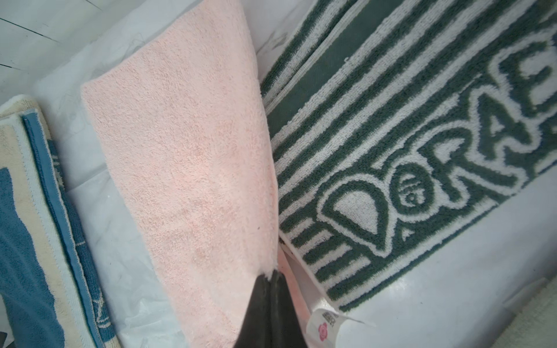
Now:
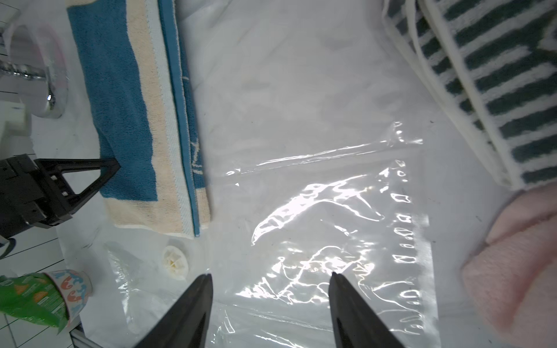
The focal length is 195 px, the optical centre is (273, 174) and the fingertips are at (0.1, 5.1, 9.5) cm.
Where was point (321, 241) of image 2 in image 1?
out of view
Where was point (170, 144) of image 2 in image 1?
[72, 307]
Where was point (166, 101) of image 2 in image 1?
[62, 269]
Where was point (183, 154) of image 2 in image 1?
[86, 314]
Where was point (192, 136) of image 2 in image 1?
[94, 294]
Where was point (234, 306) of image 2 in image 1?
out of view
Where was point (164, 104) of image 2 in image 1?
[61, 271]
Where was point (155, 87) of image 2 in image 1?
[50, 256]
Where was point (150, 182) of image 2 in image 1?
[59, 341]
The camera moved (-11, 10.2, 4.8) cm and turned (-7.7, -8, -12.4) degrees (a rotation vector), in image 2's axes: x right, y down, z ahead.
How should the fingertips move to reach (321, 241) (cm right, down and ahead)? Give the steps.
In image 1: out of view, so can't triangulate
Estimated depth ≈ 20.9 cm
Right of the camera ≈ 5.1 cm
Down from the camera ≈ 6.7 cm
Offset = (right, down, depth) − fingertips = (5.1, 6.7, 20.9) − (0.1, 5.1, 9.5) = (5.0, 1.6, 11.4) cm
Is that point where the fingertips would close? no
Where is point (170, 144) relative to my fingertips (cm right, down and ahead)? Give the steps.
In image 1: (72, 307)
Lens distortion: small, but non-square pixels can throw off triangulation
Estimated depth ≈ 25.2 cm
Right of the camera ≈ -13.3 cm
Down from the camera ≈ -3.6 cm
Offset = (right, down, depth) − fingertips = (-13.3, -3.6, 25.2) − (0.1, 5.1, 9.5) = (-13.4, -8.7, 15.7) cm
Is that point where the fingertips would close? no
